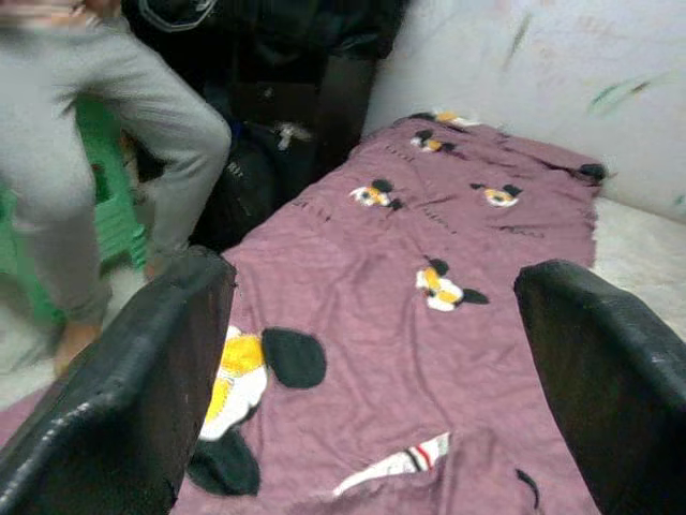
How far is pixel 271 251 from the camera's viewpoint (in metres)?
0.726

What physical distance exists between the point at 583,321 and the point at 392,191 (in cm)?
93.5

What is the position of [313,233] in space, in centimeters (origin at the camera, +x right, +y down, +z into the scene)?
(-5.2, -3.6, 79.4)

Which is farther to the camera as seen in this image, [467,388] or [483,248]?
[483,248]

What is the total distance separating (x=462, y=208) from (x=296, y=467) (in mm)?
706

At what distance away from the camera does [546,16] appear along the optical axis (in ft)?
3.901

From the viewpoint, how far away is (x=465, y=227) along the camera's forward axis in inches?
36.15

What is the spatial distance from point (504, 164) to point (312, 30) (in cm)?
61.8

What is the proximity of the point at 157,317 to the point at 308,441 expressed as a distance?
0.430 m

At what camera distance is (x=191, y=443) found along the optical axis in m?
0.080

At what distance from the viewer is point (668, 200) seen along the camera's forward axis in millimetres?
1255

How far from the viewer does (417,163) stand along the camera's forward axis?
1145mm

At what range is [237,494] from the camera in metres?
0.387

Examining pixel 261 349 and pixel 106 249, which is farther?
pixel 106 249

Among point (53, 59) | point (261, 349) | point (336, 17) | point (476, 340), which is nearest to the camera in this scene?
point (261, 349)

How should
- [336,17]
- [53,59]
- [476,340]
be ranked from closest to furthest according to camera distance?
1. [476,340]
2. [53,59]
3. [336,17]

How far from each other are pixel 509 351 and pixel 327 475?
1.092 ft

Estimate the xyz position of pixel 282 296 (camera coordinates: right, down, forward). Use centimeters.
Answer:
(-8.7, 6.3, 63.7)

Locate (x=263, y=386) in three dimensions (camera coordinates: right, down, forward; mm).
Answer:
(-90, 151, 498)

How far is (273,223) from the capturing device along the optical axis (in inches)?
32.06

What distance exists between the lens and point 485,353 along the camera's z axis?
0.617m

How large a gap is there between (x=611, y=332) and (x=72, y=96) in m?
0.987
